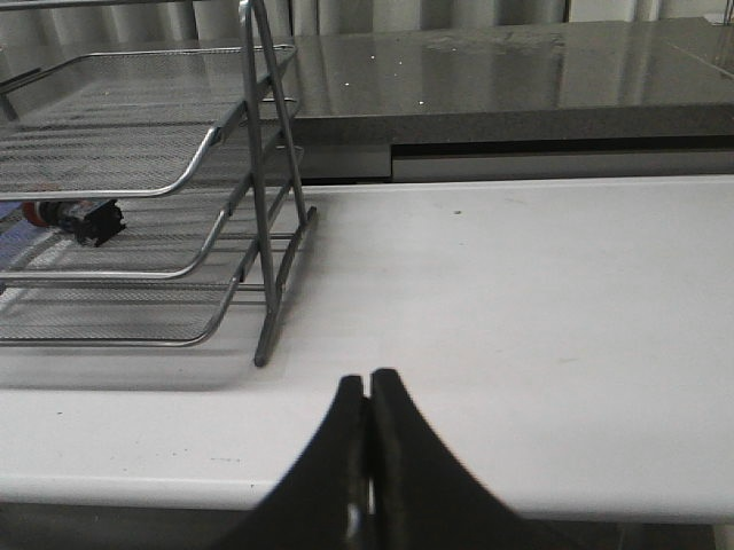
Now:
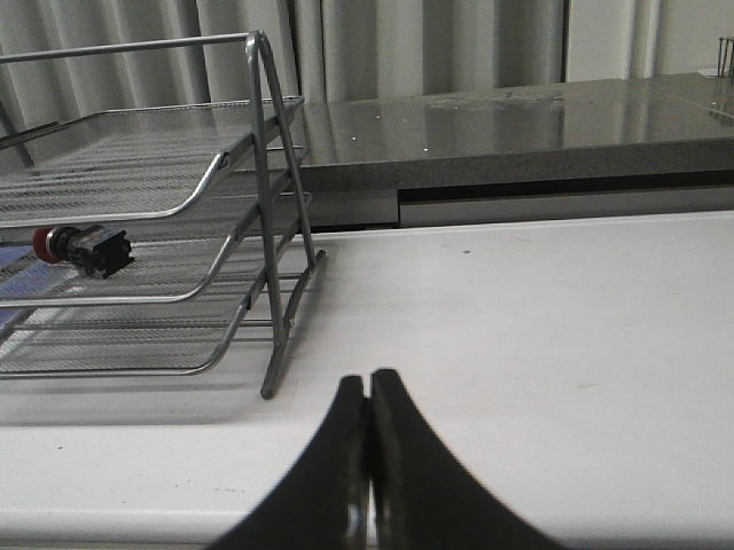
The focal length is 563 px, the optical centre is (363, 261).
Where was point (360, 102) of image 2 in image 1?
[354, 36]
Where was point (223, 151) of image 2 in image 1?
[215, 124]
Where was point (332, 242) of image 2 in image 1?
[323, 197]
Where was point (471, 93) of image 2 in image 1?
[471, 31]
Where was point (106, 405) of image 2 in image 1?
[102, 368]
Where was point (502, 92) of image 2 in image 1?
[502, 31]
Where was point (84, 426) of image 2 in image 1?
[82, 390]
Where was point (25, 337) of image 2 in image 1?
[17, 294]
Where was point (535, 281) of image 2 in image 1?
[524, 247]
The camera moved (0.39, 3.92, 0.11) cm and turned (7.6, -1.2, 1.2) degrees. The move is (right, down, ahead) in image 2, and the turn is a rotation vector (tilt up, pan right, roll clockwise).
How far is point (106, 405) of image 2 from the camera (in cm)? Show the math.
In image 1: (102, 368)
Lens distortion: small
Corrected for the turn = (102, 368) rotated by (-7.6, 1.2, -1.2) degrees = (110, 452)
Disparity in y = 452 − 405 = 47 px
Pixels from centre = 452 − 261 = 191 px
Depth = (focal length × move down − pixels from centre × move ahead) ÷ disparity = (563 × 3.92 − 191 × 0.11) ÷ 47 = (2206.96 − 21.01) ÷ 47 = 2185.95 ÷ 47 = 46.5 cm
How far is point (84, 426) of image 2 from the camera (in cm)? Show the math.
In image 1: (82, 390)
Lens distortion: small
Corrected for the turn = (82, 390) rotated by (-7.6, 1.2, -1.2) degrees = (89, 476)
Disparity in y = 476 − 426 = 50 px
Pixels from centre = 476 − 261 = 215 px
Depth = (focal length × move down − pixels from centre × move ahead) ÷ disparity = (563 × 3.92 − 215 × 0.11) ÷ 50 = (2206.96 − 23.65) ÷ 50 = 2183.31 ÷ 50 = 43.7 cm
